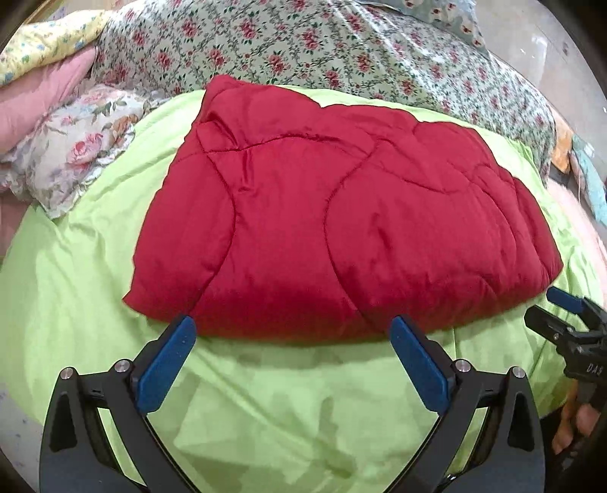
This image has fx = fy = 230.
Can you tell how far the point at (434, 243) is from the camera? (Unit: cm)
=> 14.4 centimeters
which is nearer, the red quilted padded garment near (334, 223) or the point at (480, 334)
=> the red quilted padded garment near (334, 223)
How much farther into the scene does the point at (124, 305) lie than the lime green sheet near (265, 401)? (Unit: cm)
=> 3.0 centimeters
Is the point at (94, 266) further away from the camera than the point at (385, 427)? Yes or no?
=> yes
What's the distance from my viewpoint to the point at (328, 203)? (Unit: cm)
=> 15.4 centimeters
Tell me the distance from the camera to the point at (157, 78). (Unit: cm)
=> 41.3 centimeters
